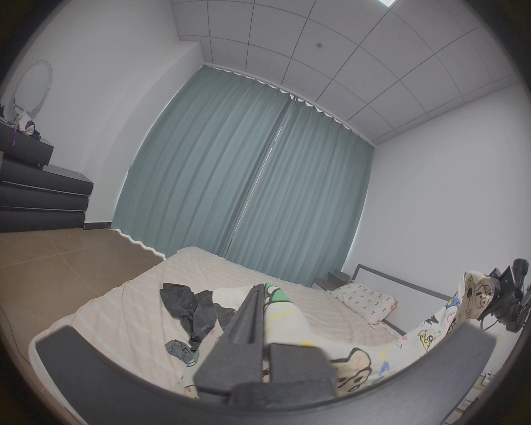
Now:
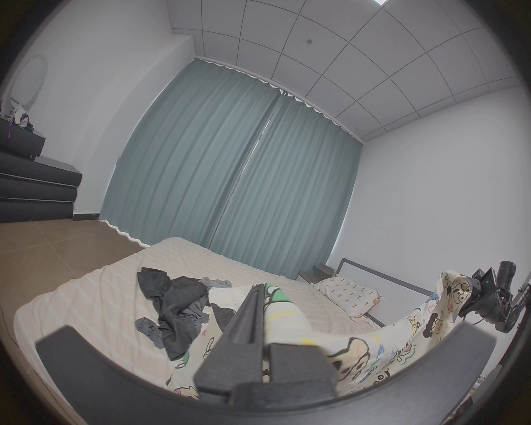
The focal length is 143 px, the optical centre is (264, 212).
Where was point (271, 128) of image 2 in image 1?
[284, 135]
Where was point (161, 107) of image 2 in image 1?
[172, 115]
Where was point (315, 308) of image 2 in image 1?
[335, 316]
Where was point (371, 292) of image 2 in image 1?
[388, 298]
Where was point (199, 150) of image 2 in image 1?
[213, 158]
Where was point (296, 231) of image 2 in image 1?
[312, 238]
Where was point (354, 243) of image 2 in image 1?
[370, 249]
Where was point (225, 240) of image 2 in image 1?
[240, 249]
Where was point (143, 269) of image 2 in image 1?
[165, 285]
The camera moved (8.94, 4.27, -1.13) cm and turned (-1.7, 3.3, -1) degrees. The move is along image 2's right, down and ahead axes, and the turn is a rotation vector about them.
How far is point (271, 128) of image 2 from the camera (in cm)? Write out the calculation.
Same point in image 1: (284, 135)
Lens distortion: too large to triangulate
Depth ≈ 177.9 cm
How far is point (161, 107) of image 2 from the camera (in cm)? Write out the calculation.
Same point in image 1: (172, 115)
Lens distortion: too large to triangulate
Depth ≈ 143.7 cm
